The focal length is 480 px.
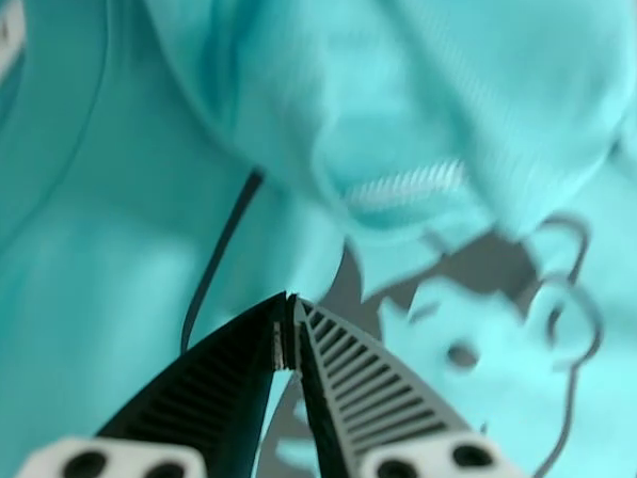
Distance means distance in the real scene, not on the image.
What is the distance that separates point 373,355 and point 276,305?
33 mm

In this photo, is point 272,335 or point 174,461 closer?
point 174,461

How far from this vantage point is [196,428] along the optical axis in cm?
8.3

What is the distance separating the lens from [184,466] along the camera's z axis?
71 millimetres

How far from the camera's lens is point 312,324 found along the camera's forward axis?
11.5 cm

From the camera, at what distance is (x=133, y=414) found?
0.277 ft

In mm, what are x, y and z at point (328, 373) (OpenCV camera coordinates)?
(2, 27, 98)

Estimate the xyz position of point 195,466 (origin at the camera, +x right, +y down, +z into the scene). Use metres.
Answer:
(-0.018, 0.033, 0.070)

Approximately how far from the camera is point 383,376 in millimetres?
98

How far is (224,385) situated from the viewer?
0.312 ft

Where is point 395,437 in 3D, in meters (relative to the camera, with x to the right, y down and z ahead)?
(0.013, 0.033, 0.081)

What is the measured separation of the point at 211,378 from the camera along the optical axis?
9.7 cm

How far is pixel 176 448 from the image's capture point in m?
0.073

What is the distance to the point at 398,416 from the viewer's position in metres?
0.086

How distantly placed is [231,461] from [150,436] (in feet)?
0.046
